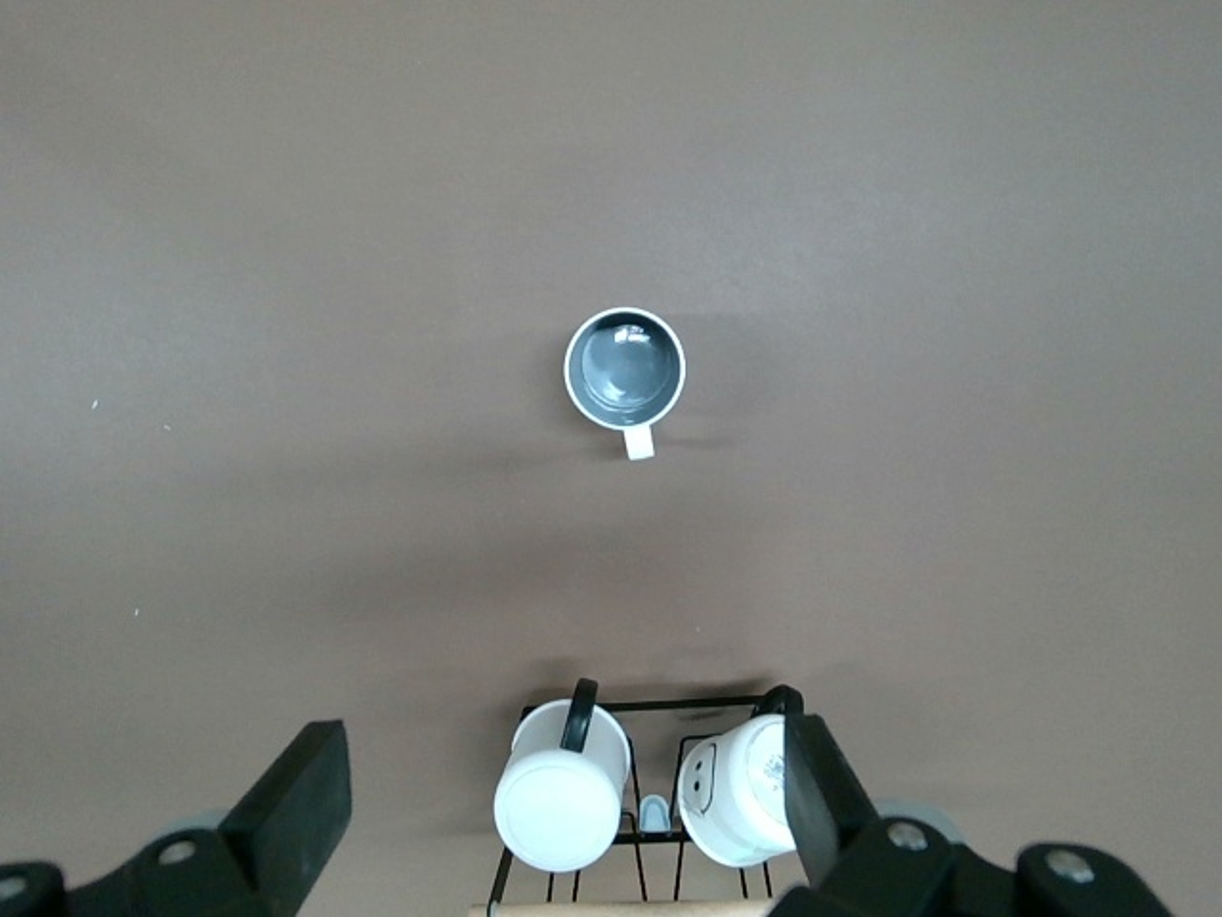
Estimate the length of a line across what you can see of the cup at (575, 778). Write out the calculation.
Physical span: about 8.2 cm
Edge pixels: (509, 756), (622, 794)
Span in the image = sqrt((622 - 509)^2 + (794 - 756)^2) = 119 px
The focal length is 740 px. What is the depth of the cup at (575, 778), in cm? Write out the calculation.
Depth = focal length * physical span / span in the image = 740 * 8.2 / 119 = 51.0 cm
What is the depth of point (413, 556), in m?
0.630
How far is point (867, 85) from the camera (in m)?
0.549
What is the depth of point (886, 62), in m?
0.546
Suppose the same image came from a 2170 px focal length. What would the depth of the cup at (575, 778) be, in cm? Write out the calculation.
Depth = focal length * physical span / span in the image = 2170 * 8.2 / 119 = 149.5 cm
